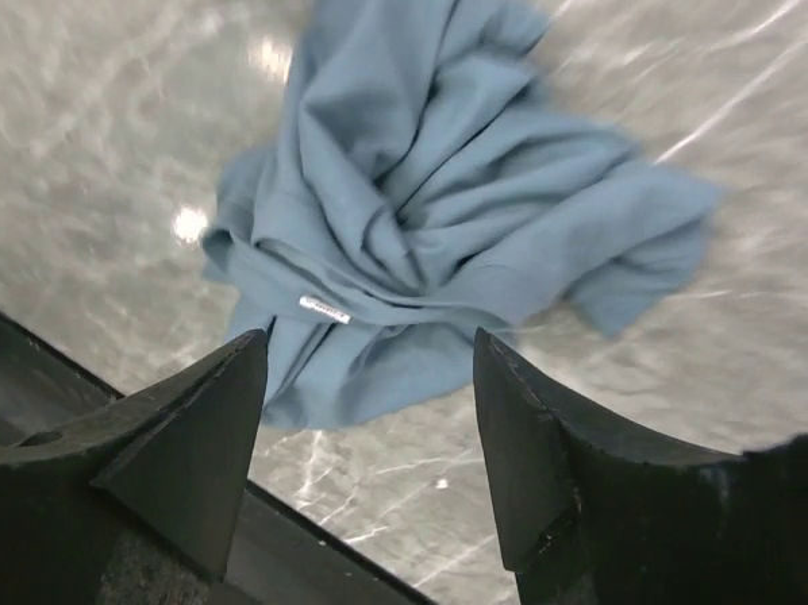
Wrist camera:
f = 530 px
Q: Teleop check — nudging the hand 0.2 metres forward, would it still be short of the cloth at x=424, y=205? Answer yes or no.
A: No
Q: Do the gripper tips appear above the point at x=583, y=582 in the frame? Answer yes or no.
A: Yes
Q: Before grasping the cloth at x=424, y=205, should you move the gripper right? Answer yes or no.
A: Yes
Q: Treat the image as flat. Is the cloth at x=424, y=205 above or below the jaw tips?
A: Above
